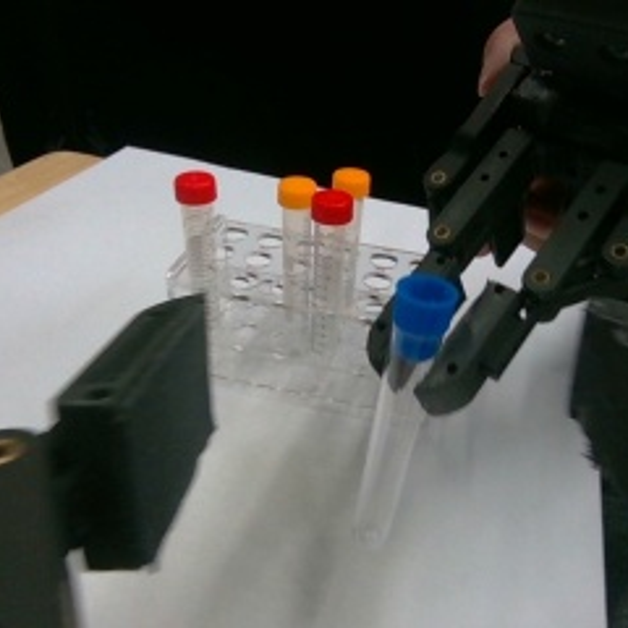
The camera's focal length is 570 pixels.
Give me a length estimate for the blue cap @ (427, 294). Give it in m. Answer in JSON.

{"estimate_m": 0.024}

